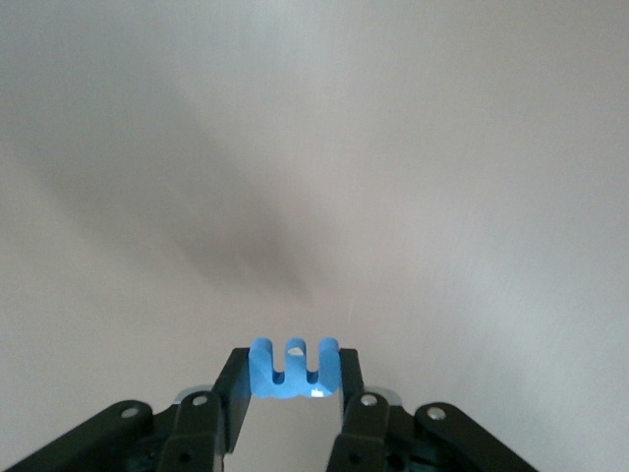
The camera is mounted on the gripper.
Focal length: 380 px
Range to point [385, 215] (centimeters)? Approx. 21.3 cm
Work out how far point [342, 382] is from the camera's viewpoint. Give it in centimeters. Approx. 13.3 cm
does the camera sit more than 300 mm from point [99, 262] No
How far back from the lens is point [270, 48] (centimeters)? Approx. 20.2 cm
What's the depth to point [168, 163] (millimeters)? Approx. 217 mm
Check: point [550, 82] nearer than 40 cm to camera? Yes
